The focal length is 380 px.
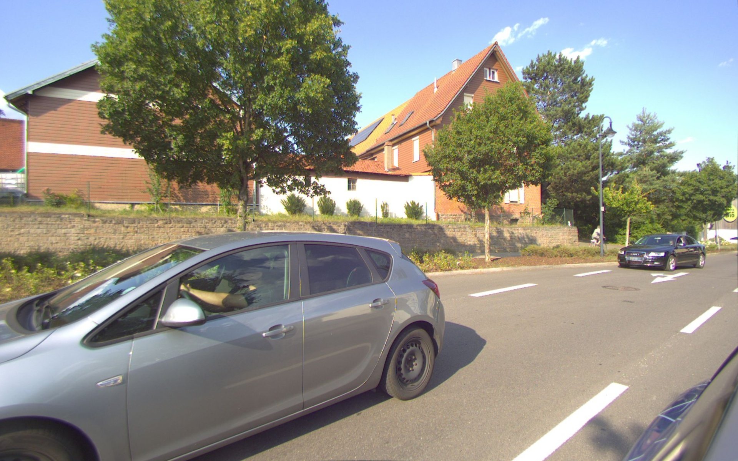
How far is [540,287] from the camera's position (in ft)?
32.3

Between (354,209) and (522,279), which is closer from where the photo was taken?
(522,279)

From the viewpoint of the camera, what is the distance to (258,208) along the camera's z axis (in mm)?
21623

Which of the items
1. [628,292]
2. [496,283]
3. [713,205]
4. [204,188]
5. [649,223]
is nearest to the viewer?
[628,292]

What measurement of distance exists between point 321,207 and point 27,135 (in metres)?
14.1

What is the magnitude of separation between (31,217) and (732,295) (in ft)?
72.3

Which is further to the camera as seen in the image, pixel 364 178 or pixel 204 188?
pixel 364 178

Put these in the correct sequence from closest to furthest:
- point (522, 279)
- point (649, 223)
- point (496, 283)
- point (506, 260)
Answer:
point (496, 283) < point (522, 279) < point (506, 260) < point (649, 223)

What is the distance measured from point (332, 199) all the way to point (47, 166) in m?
13.8

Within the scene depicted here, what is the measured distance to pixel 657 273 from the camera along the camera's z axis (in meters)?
13.2

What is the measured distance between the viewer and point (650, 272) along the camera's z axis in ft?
44.2

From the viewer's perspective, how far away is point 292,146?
476 inches

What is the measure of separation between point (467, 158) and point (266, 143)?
7.72 meters

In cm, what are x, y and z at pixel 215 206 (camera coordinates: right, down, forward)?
(-808, -99, 2067)

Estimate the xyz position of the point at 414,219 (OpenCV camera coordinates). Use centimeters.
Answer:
(303, -38, 2266)

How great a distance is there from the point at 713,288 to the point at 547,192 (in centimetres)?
2457

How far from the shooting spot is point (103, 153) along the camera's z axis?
733 inches

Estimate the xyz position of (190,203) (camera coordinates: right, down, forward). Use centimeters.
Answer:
(-919, -114, 2020)

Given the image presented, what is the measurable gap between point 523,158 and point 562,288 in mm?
6542

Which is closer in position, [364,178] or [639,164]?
[364,178]

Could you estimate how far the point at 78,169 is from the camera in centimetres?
1821

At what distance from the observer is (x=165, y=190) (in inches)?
748

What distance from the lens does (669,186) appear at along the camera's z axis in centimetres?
3252
